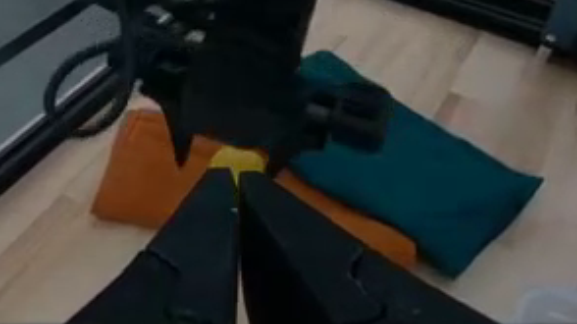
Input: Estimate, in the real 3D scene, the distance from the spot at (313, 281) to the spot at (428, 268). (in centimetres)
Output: Looks like 42.9 centimetres.
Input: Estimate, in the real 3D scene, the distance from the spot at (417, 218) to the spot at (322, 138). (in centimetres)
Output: Looks like 12.1 centimetres.
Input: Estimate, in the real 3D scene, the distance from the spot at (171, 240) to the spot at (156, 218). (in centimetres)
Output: Looks like 40.2 centimetres.
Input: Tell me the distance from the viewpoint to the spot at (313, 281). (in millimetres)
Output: Estimated at 70 millimetres.
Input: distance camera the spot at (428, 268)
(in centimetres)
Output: Somewhere near 48.4 centimetres.
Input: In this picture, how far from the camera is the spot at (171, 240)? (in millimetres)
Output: The camera is 77 millimetres from the spot at (171, 240).
